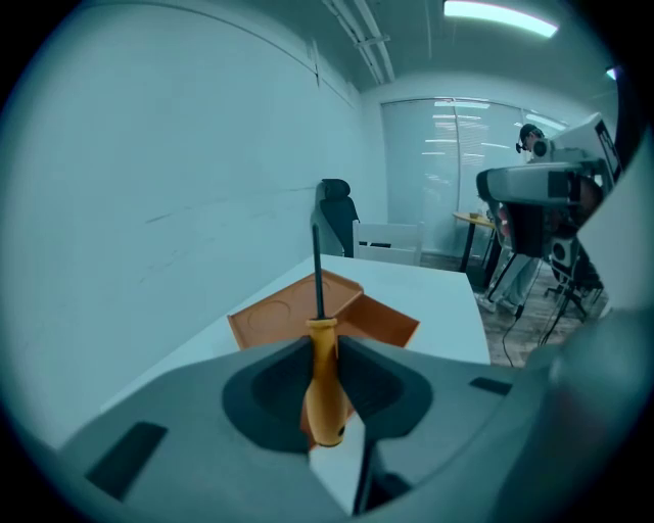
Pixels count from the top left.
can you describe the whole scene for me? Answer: a gripper is holding a screwdriver with a yellow-orange handle upright, above a white table with an orange-brown tray on it. behind the table there's a white chair and a dark high-backed chair next to a plain wall. on the right there's robot equipment, with a person in a dark cap standing near glass panels.
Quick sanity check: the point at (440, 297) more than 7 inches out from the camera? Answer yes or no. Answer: Yes.
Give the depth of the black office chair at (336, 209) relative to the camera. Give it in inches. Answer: About 44.9 inches.
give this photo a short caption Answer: a robot gripper holds up a screwdriver by a white table.
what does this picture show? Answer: it's a wide fisheye view of a gripper holding a screwdriver in a room with a white table, some chairs, robot equipment and a person in the background.
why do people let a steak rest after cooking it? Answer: resting helps the meat hold on to its juices when you cut it.
